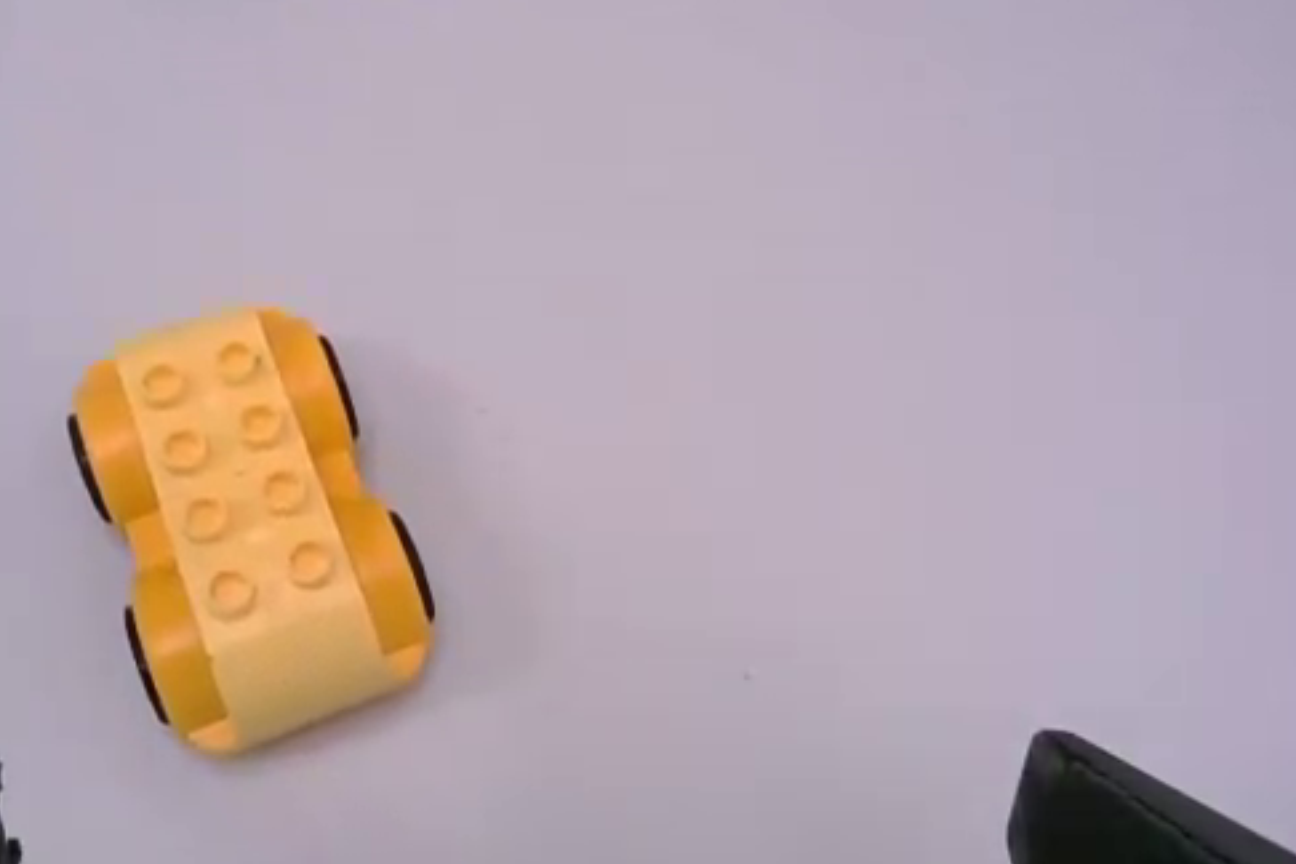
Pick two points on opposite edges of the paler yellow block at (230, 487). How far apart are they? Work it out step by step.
Actual size ≈ 8.7 cm
Opposite edges: (171, 329), (318, 718)
Apparent size = √((318 - 171)² + (718 - 329)²) = 416 px
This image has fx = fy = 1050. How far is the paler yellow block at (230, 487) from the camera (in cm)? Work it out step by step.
Depth = focal length · actual size / apparent size = 1050 · 8.7 / 416 = 22.0 cm
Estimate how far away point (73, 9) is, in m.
0.310
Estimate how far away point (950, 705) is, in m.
0.244
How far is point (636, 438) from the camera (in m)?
0.266
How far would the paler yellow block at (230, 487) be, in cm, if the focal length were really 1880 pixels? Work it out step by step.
Depth = focal length · actual size / apparent size = 1880 · 8.7 / 416 = 39.3 cm
